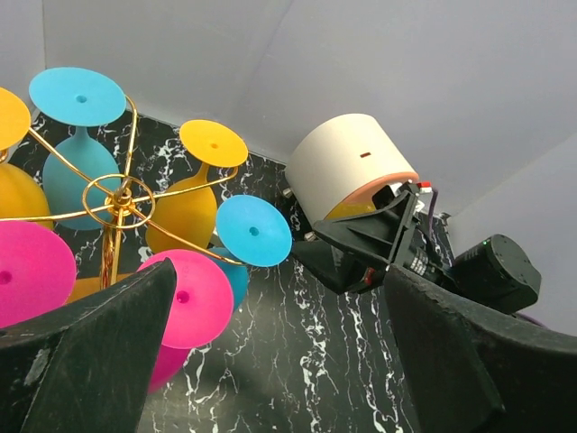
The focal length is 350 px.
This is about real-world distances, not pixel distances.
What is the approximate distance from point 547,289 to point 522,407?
984 millimetres

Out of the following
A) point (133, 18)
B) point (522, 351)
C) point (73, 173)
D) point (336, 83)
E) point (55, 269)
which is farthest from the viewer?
point (336, 83)

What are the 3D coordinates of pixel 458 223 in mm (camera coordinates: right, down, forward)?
(572, 13, 1139)

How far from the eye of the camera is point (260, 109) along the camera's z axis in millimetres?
836

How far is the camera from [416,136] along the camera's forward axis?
0.91 meters

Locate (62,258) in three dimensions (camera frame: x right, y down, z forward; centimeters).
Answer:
(-14.3, 2.6, 22.8)

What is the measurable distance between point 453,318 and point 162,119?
33.04 inches

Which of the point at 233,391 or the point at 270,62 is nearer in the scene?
the point at 233,391

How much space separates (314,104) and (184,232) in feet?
1.76

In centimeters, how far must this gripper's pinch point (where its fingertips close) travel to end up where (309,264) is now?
25.1

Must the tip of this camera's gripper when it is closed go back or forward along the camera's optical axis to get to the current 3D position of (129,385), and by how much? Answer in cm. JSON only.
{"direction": "back", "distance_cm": 4.4}

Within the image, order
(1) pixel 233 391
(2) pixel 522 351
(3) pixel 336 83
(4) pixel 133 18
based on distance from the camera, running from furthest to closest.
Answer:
(3) pixel 336 83, (4) pixel 133 18, (1) pixel 233 391, (2) pixel 522 351

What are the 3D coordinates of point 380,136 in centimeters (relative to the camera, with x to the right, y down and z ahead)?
(19.9, -16.7, 71.7)

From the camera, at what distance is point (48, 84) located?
0.30m

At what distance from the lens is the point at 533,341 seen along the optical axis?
0.06 m

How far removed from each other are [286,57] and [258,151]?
0.25m

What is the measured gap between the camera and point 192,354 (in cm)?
56.3

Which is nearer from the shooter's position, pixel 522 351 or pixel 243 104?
pixel 522 351

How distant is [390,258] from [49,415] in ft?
0.99

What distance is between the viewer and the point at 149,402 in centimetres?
50.1

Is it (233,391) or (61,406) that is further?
(233,391)

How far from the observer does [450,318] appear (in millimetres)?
88

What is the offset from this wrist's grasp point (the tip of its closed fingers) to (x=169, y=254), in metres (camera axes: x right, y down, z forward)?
(-0.083, 0.008, 0.120)

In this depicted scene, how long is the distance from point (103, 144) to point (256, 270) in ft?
1.31

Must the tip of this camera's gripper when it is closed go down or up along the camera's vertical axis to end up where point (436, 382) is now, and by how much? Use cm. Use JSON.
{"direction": "down", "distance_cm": 2.6}

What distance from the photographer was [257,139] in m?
0.91

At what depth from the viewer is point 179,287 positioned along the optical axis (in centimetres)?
25.9
